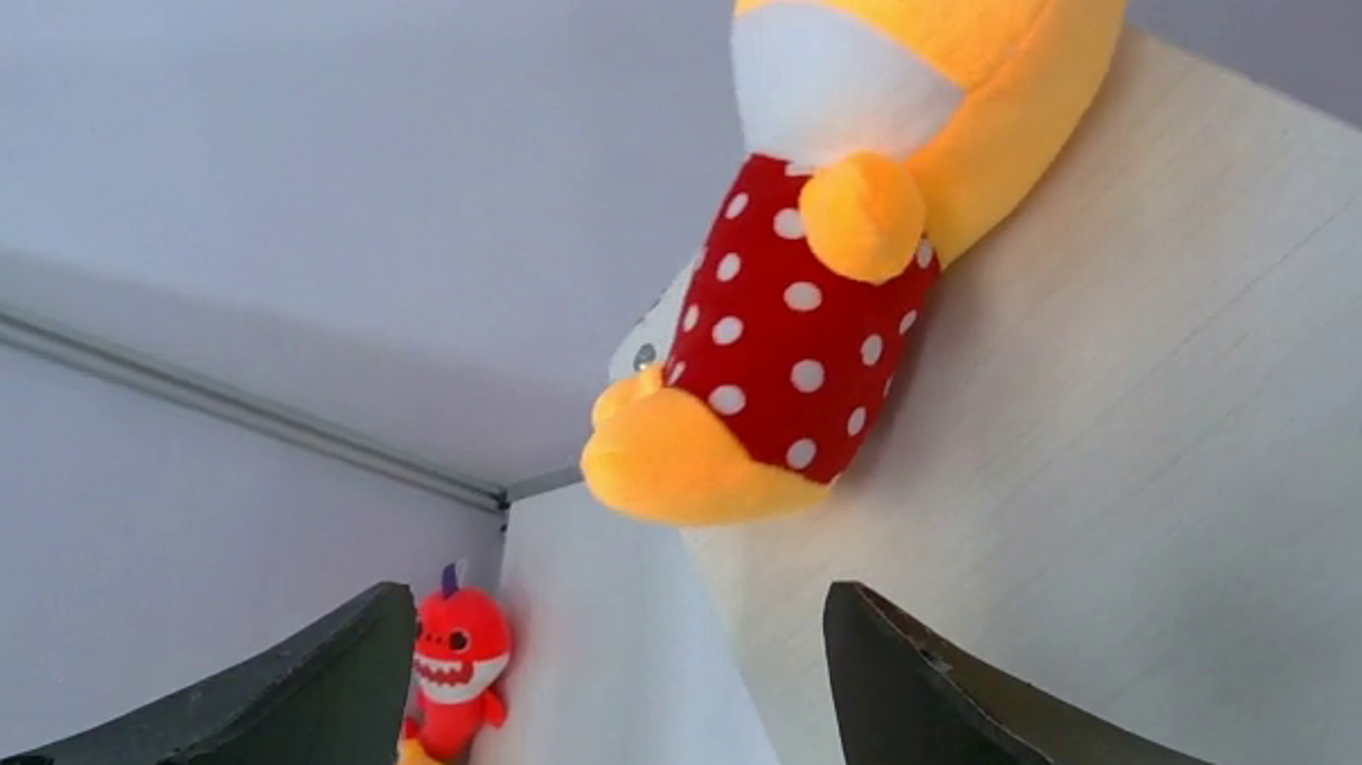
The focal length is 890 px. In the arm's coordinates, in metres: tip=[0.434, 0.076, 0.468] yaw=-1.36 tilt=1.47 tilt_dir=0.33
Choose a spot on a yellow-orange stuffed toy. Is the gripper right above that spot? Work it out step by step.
Yellow-orange stuffed toy: at (923, 64)
Going straight down, the gripper lands at: (946, 719)
Gap right in the picture ≈ 0.061 m (measured in the arm's xy plane; from this camera angle, the point appears left of the landing spot)
Gap up in the picture ≈ 0.113 m
Picture right, in the arm's axes = (cos(yaw), sin(yaw)) = (cos(-1.36), sin(-1.36)) = (0.209, -0.978)
Picture up, in the arm's axes = (-sin(yaw), cos(yaw)) = (0.978, 0.209)
Move = gap right × picture right + gap up × picture up = 0.061 × (0.209, -0.978) + 0.113 × (0.978, 0.209) = (0.123, -0.036) m
Target = tip + move = (0.434, 0.076) + (0.123, -0.036) = (0.557, 0.040) m
Distance to move = √(0.123² + (-0.036)²) = 0.128 m
Lined up (within 0.02 m)? 0.128 ≥ 0.02, so no
